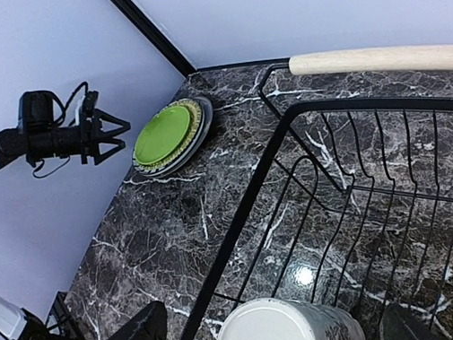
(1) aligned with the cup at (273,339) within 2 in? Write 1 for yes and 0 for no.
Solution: 0
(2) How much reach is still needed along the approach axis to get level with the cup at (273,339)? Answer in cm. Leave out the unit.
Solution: 4.8
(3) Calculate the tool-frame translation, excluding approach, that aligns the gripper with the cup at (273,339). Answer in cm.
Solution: left: 0.1 and down: 8.8
